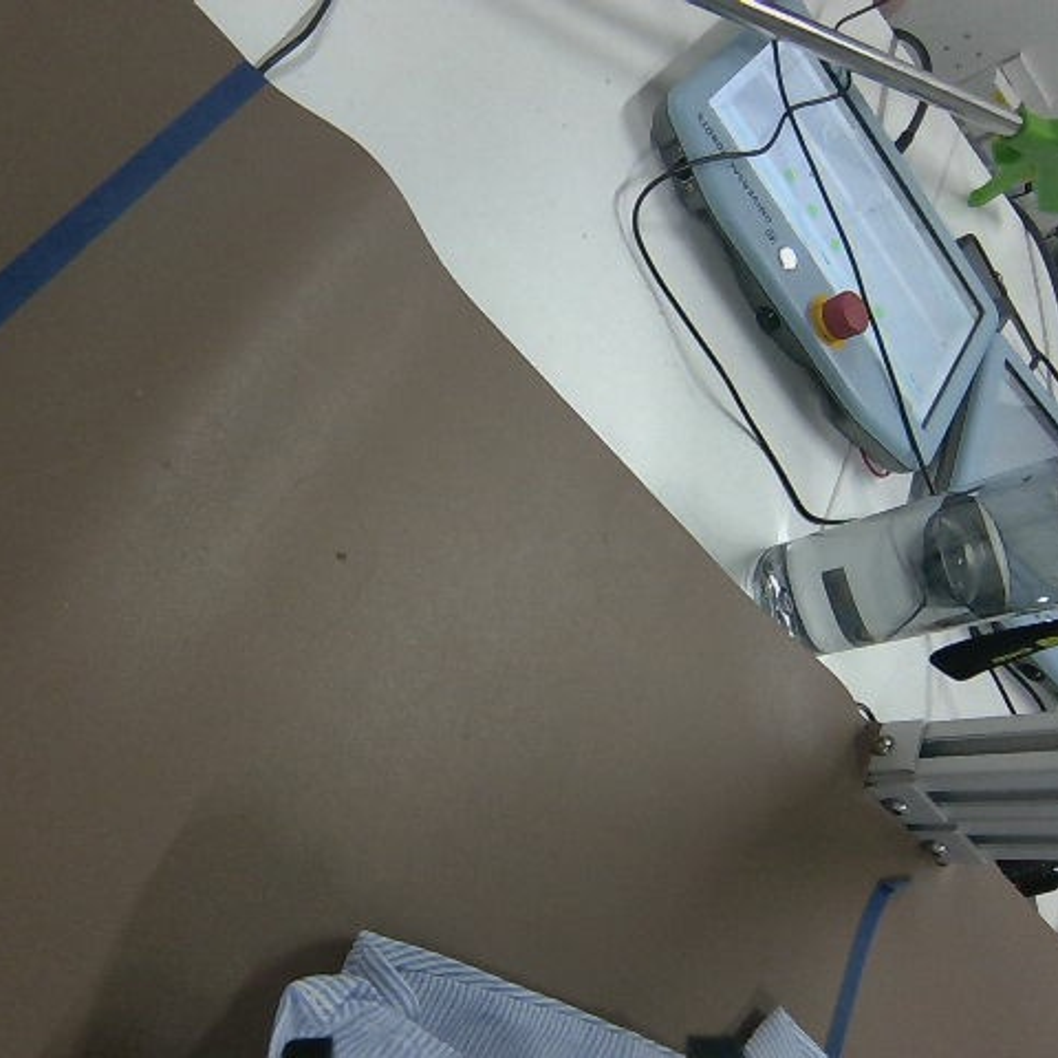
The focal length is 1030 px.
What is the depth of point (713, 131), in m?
0.633
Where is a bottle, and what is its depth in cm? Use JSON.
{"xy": [1048, 534], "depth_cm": 47.0}
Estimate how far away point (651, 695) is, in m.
0.382
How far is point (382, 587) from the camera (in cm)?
32.4
